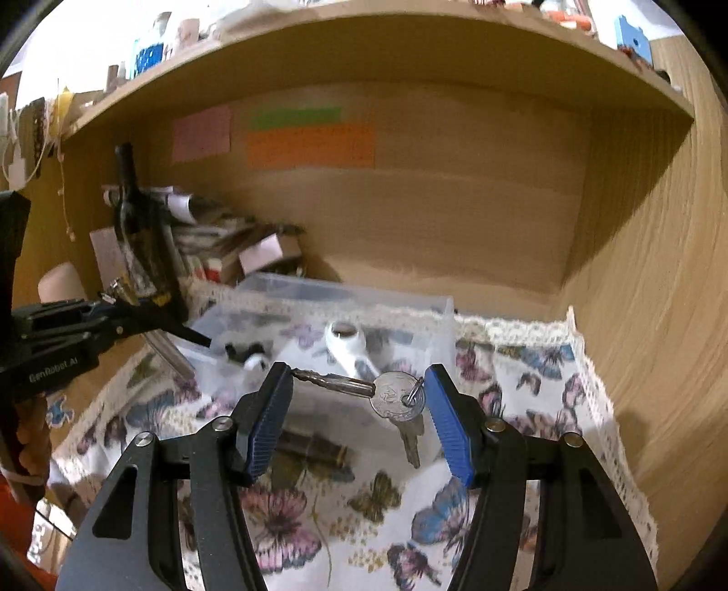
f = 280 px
[request] Any idea how far the surface at 426,390 is from the surface at 459,368? Answer in a sentence.
[reply] I'd say 22.2 centimetres.
[request] The surface at 339,401 is how far from the camera? Tell me briefly.
[reply] Depth: 27.2 centimetres.
[request] What is the depth value of the surface at 426,390? Tell me briefly.
[reply] Approximately 11.3 centimetres.
[request] From the surface at 215,298, how far is the surface at 339,401? Tell me briefly.
[reply] Best guess: 25.4 centimetres.
[request] How far away does the surface at 380,367 sit from the point where this was shot? Answer in a sentence.
[reply] The depth is 31.5 centimetres.
[request] Is the camera closer to the surface at 457,493 than to the surface at 315,90? True or false?
[reply] true
